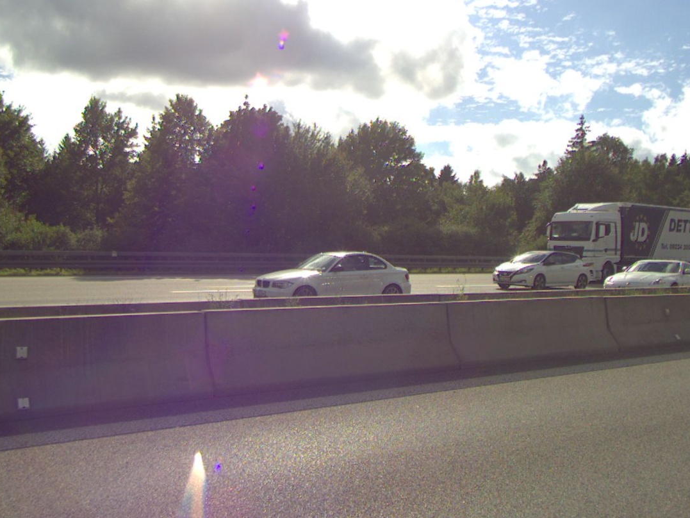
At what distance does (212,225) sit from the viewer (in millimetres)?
36948

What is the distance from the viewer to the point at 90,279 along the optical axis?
21.5m

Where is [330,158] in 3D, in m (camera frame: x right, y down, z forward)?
(-1.14, -7.09, 46.39)

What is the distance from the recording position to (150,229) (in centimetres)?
3839

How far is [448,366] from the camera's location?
8174 mm

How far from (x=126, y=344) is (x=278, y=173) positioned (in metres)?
43.7

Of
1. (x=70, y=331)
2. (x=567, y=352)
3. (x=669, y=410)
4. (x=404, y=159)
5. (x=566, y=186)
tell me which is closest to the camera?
(x=70, y=331)

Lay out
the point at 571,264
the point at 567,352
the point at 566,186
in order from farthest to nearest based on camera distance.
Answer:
the point at 566,186 → the point at 571,264 → the point at 567,352

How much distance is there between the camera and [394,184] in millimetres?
61730

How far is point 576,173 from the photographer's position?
6385cm

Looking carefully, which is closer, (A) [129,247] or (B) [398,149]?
(A) [129,247]

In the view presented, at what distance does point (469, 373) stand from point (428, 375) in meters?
0.49

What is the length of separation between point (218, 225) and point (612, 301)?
1223 inches

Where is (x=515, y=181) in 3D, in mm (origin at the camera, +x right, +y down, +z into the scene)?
(20793, -9290, 82730)

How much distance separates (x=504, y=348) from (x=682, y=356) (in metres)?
2.78

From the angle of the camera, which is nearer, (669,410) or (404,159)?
(669,410)

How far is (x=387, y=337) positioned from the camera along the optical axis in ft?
25.7

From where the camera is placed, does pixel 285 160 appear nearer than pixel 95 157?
Yes

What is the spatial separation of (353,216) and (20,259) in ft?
87.0

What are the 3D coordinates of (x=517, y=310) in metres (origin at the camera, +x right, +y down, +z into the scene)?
(2.40, 0.70, 9.45)

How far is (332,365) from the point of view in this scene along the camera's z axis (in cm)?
709

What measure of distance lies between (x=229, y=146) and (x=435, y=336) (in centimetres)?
3516

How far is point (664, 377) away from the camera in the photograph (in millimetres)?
8261
